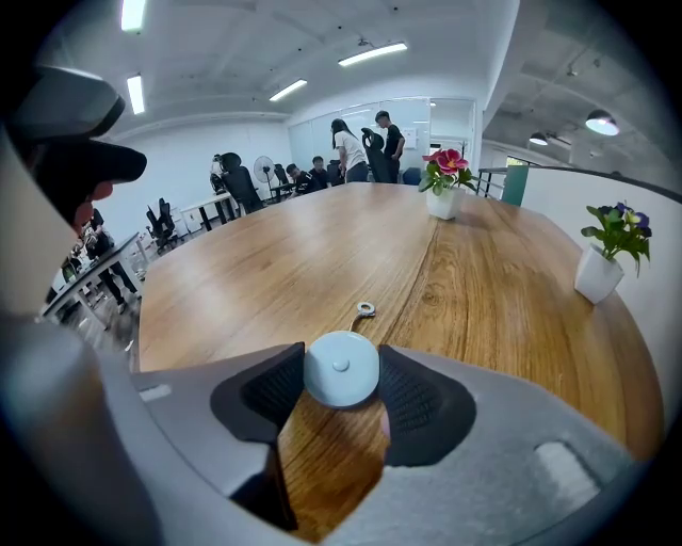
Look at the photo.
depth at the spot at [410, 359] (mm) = 79
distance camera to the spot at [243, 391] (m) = 0.050
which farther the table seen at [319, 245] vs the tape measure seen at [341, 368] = table
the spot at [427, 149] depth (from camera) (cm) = 265.4
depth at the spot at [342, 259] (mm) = 211
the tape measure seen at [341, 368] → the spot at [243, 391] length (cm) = 6.6
